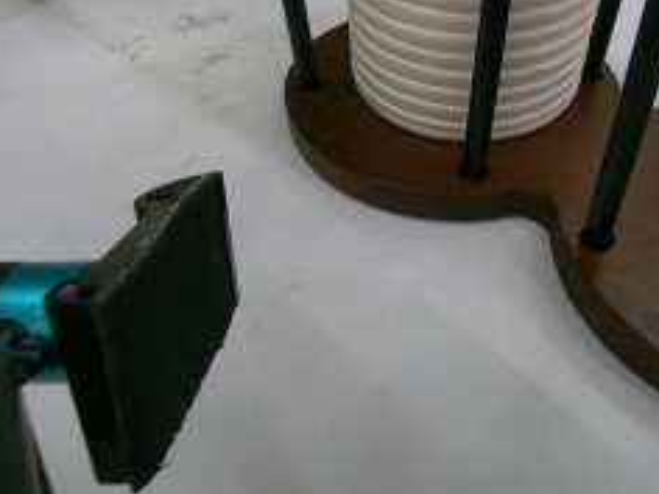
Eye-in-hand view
Input: What distance is point x=386, y=48 from the camera at?
Output: 161 mm
Input: Estimate the distance between the camera and point x=478, y=34.
Output: 132 mm
Input: Can you tell how far point x=453, y=300 is from the camera?
Output: 148 mm
